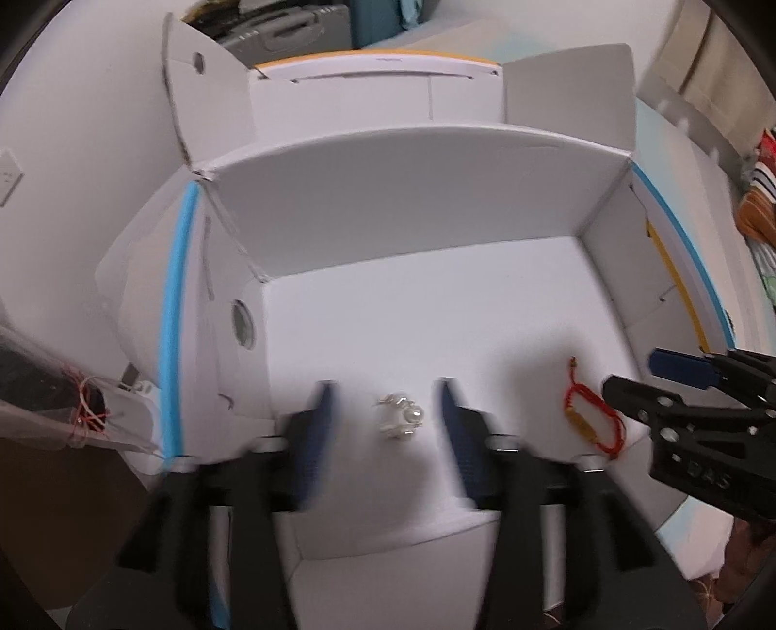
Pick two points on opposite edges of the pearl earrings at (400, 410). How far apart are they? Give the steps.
Physical size ~ 3.3 cm
Edge pixels: (398, 392), (404, 439)
Apparent size = sqrt((404 - 398)**2 + (439 - 392)**2) = 47 px
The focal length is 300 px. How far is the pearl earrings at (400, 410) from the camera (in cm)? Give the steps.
Distance from the camera = focal length * physical size / apparent size = 300 * 3.3 / 47 = 21.1 cm
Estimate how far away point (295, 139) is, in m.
0.138
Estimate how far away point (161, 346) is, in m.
0.093
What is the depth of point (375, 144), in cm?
14.7
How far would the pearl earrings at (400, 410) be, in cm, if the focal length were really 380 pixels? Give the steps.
Distance from the camera = focal length * physical size / apparent size = 380 * 3.3 / 47 = 26.7 cm
